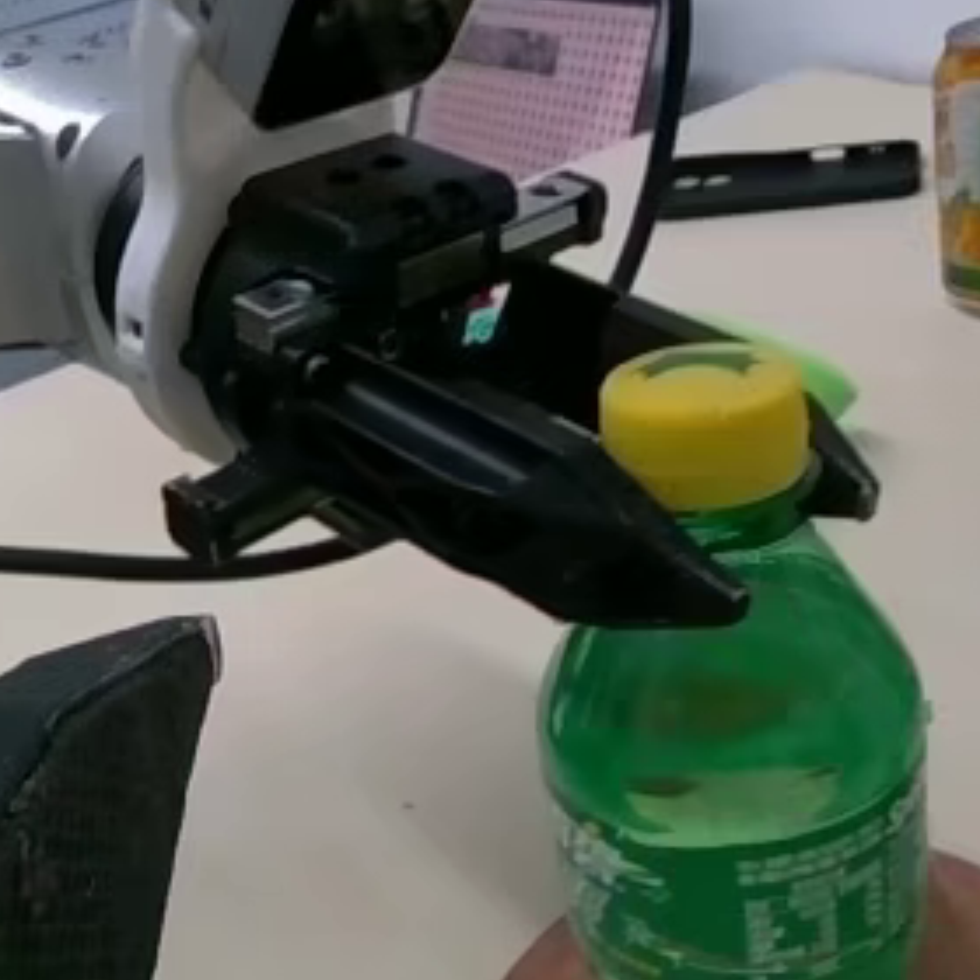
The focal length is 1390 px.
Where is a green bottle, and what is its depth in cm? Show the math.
Location: (729, 768)
Endpoints: (554, 798), (922, 798)
Span in the image = 922 − 554 = 368 px
Physical span ≈ 5.6 cm
Depth = focal length × physical span / span in the image = 1390 × 5.6 / 368 = 21.2 cm
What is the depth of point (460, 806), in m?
0.381
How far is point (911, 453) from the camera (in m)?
0.505
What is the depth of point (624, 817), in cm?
20.4
